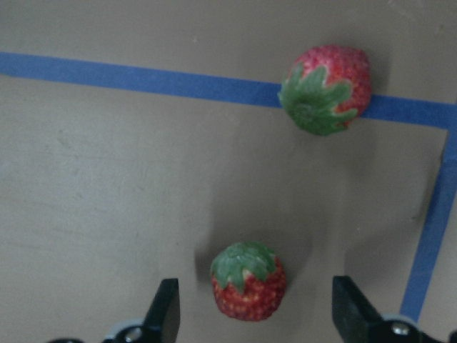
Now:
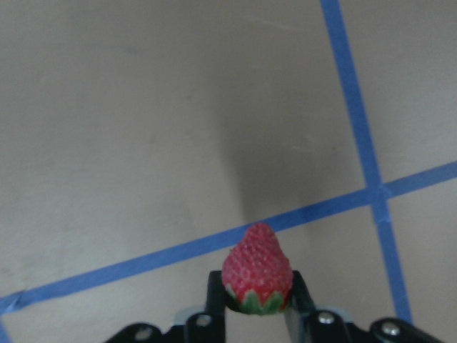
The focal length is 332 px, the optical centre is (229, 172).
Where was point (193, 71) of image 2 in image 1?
out of view
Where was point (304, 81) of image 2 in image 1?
out of view
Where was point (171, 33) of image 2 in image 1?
out of view
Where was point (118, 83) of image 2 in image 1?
out of view
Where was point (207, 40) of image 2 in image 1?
out of view
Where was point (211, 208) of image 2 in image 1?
[239, 41]
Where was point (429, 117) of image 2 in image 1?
out of view
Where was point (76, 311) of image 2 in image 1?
[26, 105]
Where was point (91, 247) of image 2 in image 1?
[73, 28]
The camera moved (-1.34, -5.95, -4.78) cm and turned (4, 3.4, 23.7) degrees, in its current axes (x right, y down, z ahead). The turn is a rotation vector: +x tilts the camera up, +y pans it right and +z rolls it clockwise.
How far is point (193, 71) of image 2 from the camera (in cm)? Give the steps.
Match in image 1: out of view, so can't triangulate
Depth ≈ 17.3 cm
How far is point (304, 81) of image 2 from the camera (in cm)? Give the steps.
Match in image 1: out of view, so can't triangulate
Depth ≈ 17.8 cm
